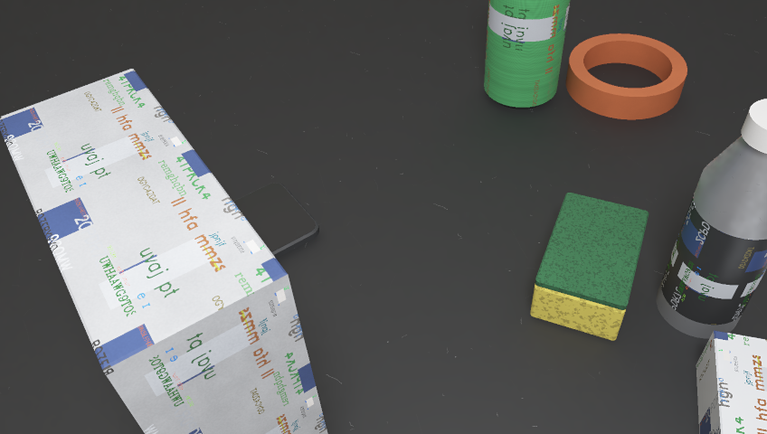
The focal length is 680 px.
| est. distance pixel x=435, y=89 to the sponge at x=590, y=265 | 270 mm. |
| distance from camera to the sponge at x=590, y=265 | 426 mm. |
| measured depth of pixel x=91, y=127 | 277 mm. |
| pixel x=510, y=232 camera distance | 502 mm. |
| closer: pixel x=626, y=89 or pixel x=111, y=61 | Pixel x=626, y=89. |
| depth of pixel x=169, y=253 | 226 mm. |
